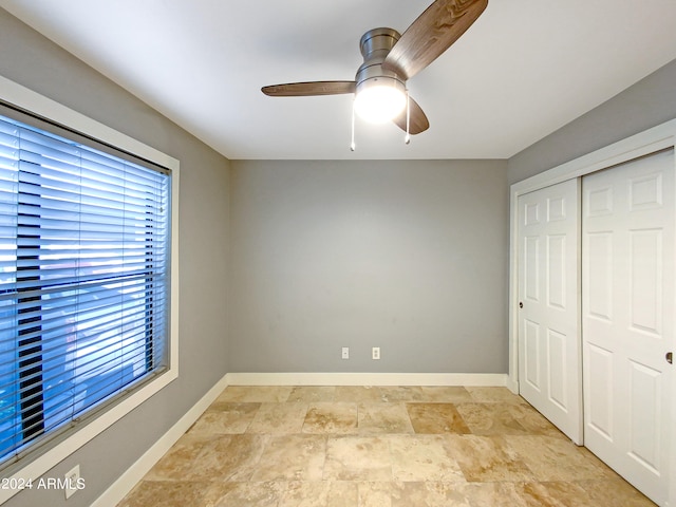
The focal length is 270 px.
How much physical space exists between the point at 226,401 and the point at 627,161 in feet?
12.0

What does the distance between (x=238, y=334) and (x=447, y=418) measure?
223 cm

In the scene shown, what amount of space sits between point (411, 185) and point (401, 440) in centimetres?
239

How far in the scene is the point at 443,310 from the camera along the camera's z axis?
3.02 metres

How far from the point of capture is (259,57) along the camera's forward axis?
1382 millimetres

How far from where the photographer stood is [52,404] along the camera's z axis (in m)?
1.32

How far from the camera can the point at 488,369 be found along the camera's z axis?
2992 millimetres

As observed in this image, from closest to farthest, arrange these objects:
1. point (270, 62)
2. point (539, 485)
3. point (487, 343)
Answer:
point (270, 62), point (539, 485), point (487, 343)

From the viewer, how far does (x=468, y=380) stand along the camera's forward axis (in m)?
2.98

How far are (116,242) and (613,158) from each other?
3153 mm

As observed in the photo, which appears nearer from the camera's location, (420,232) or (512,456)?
(512,456)

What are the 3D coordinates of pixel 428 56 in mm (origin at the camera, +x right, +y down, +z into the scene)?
(339, -739, 1030)

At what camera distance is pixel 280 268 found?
3059mm

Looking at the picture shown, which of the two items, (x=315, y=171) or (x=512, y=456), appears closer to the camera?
(x=512, y=456)

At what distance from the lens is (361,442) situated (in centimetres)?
210

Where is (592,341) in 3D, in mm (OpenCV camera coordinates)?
(1836, 637, 1983)

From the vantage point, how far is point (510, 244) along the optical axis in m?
2.89

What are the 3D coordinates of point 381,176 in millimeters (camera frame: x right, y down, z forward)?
(482, -842, 3020)

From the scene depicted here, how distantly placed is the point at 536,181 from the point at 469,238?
0.80 m

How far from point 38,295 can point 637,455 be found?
337 cm

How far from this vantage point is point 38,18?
3.76 ft

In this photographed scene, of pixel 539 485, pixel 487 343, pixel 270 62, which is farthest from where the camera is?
pixel 487 343

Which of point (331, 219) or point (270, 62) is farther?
point (331, 219)
